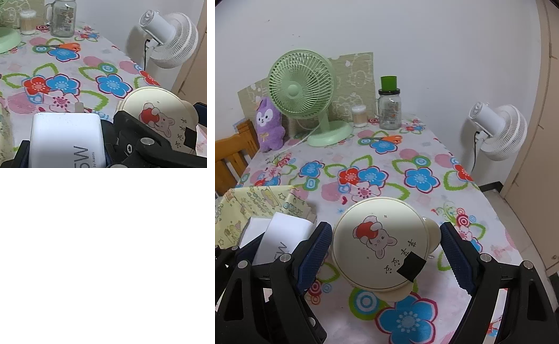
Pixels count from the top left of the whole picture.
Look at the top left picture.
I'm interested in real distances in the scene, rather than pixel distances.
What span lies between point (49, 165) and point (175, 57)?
2.485 ft

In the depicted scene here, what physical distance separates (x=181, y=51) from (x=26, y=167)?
2.499ft

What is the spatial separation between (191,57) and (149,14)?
0.685 meters

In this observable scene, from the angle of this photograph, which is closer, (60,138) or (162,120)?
(60,138)

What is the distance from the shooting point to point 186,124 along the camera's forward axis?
0.468 feet

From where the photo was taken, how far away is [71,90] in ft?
1.196

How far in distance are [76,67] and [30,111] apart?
17.5 cm

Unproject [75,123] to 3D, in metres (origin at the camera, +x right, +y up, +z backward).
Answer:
(-0.017, -0.025, -0.110)

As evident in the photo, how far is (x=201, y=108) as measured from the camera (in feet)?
0.498

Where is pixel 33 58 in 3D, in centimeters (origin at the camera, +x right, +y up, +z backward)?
(-17.8, 6.9, -43.9)

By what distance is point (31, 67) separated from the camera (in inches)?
16.05

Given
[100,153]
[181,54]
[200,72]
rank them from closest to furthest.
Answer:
[100,153]
[181,54]
[200,72]

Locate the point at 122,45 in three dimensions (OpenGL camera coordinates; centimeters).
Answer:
(10.3, 19.9, -93.2)

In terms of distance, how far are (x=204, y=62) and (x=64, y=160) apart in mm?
1319

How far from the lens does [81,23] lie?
69.9 centimetres

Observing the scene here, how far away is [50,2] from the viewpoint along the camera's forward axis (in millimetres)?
604

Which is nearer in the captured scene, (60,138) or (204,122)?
(60,138)

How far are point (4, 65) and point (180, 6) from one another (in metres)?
1.027

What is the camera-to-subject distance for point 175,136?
134mm

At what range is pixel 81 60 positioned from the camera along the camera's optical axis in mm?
467

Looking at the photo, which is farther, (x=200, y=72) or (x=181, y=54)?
(x=200, y=72)

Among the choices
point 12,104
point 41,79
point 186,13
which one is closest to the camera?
point 12,104

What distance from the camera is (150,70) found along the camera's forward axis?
1226 mm
